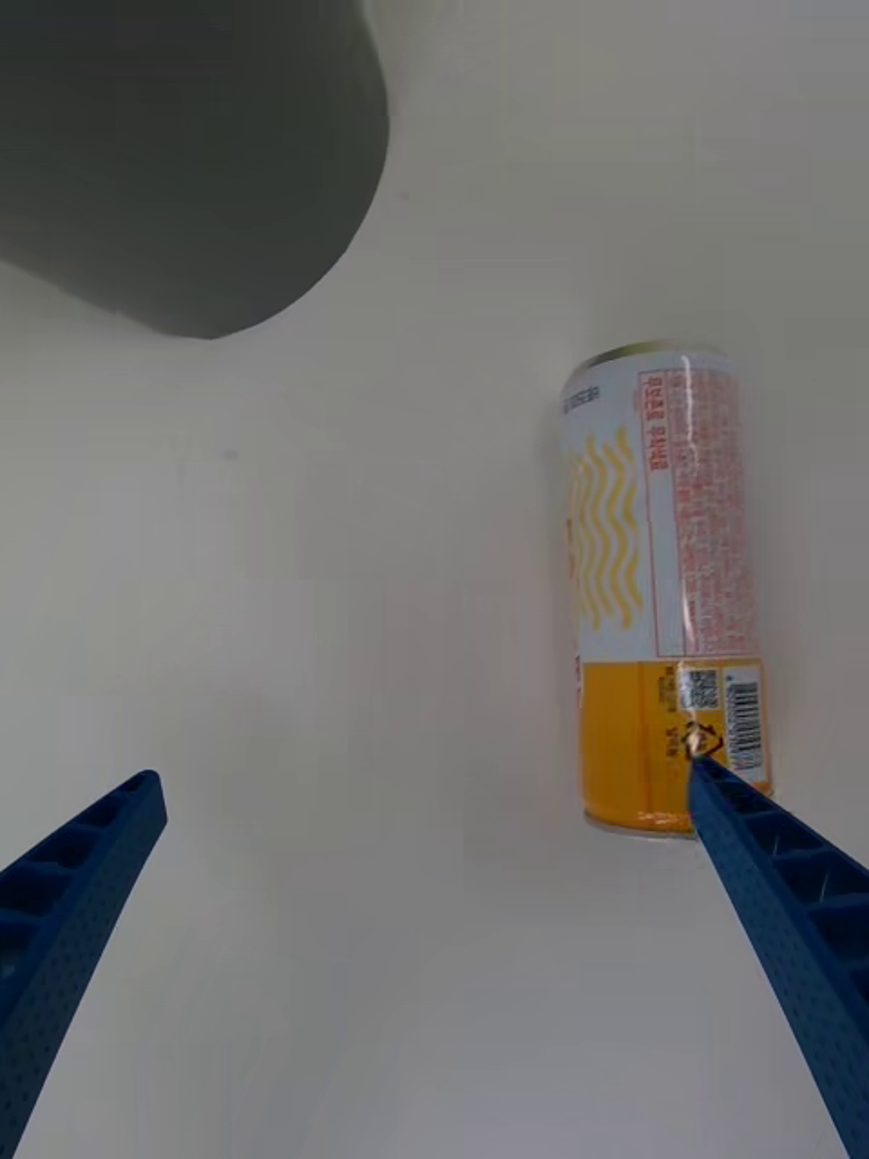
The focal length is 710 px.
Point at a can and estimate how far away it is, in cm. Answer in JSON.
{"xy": [663, 616], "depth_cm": 18.6}
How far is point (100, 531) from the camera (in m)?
0.318
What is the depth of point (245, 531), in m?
0.292
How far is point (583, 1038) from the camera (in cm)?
23.2
